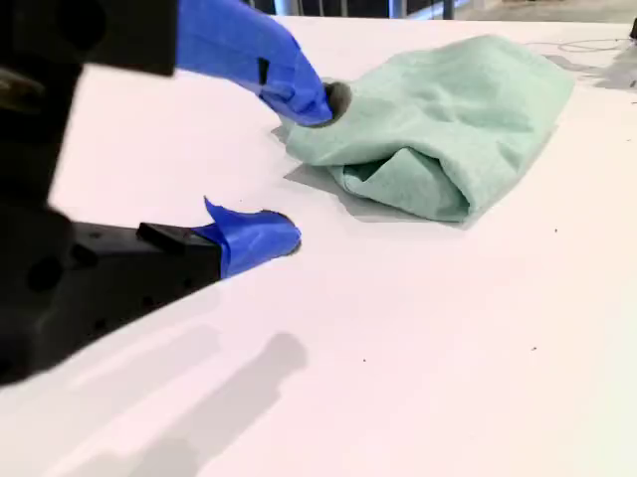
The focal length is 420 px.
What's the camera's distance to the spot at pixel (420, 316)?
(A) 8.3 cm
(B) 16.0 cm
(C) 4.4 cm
(B) 16.0 cm
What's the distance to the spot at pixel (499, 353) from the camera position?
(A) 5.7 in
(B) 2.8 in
(A) 5.7 in
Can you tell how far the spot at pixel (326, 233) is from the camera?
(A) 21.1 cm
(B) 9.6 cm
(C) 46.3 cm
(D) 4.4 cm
(A) 21.1 cm
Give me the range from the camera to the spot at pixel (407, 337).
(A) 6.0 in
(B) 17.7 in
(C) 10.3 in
(A) 6.0 in
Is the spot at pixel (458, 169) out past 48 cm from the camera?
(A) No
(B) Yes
(A) No
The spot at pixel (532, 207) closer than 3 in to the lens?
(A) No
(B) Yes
(A) No
